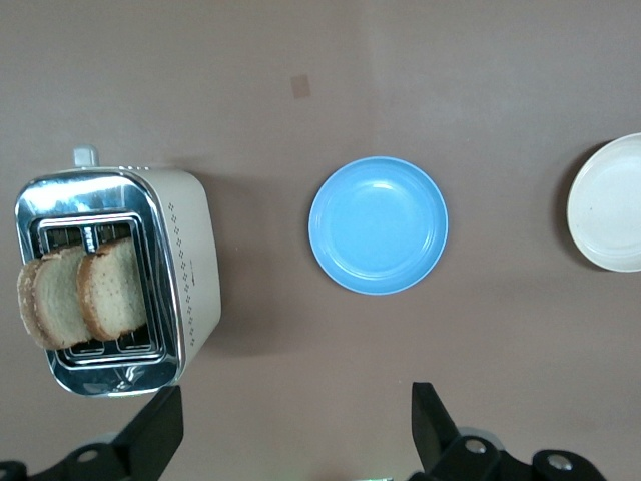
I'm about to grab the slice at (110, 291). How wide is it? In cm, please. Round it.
approx. 7 cm
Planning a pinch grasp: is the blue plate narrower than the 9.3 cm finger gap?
no
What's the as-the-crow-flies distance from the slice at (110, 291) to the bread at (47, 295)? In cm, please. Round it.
approx. 6 cm
